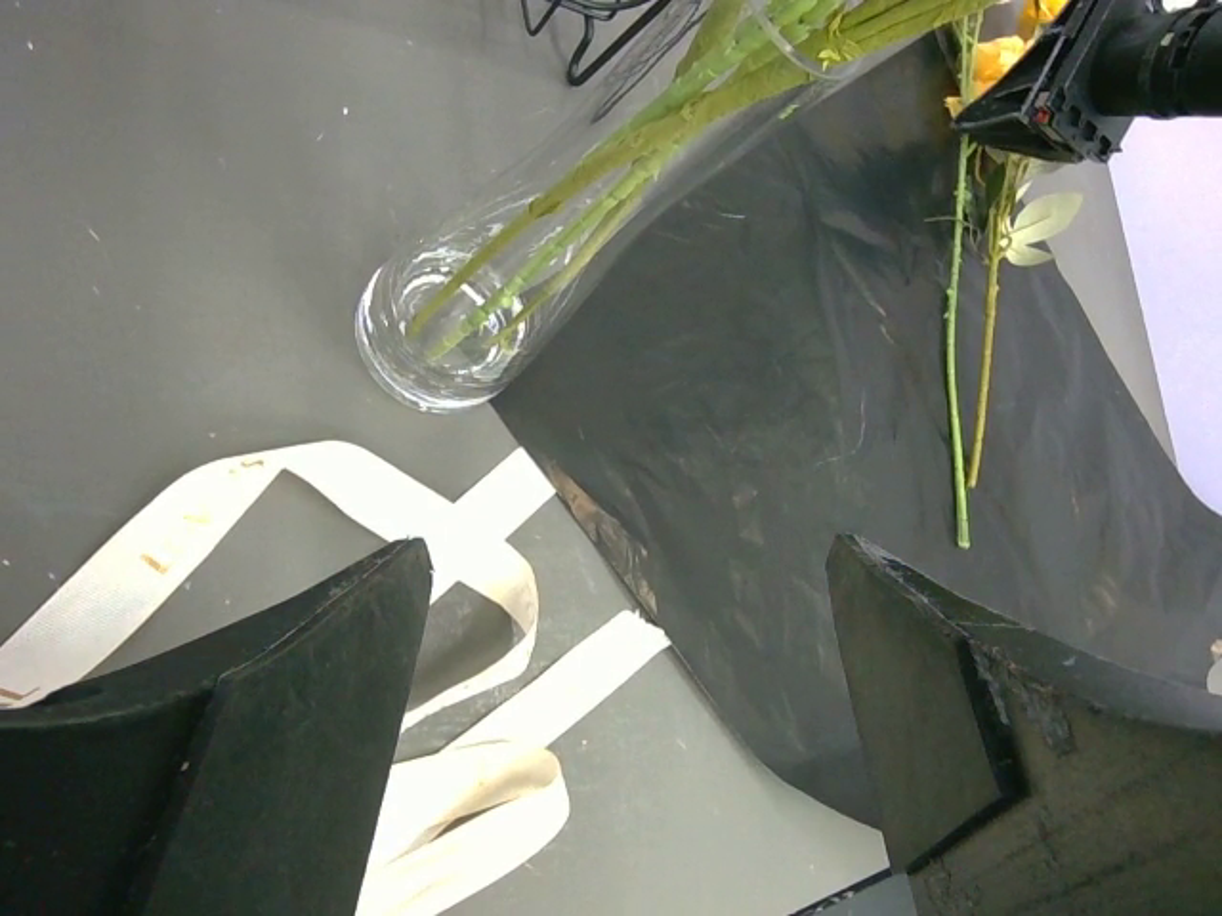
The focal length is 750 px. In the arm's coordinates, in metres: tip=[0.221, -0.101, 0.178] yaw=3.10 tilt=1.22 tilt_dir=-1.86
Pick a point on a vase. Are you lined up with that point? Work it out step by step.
Vase: pixel (461, 310)
Where the gripper would land if it went straight down: (392, 608)
Error right in the image ≈ 0.000 m
Error up in the image ≈ 0.101 m
Image right, in the arm's axes = (cos(yaw), sin(yaw)) = (cos(3.10), sin(3.10)) = (-0.999, 0.042)
Image up, in the arm's axes = (-sin(yaw), cos(yaw)) = (-0.042, -0.999)
Move = error right * image right + error up * image up = 0.000 * (-0.999, 0.042) + 0.101 * (-0.042, -0.999) = (-0.004, -0.101) m
Target = tip + move = (0.221, -0.101) + (-0.004, -0.101) = (0.217, -0.202) m
Distance to move = sqrt((-0.004)^2 + (-0.101)^2) = 0.101 m
Lined up (within 0.02 m)? 0.101 >= 0.02, so no
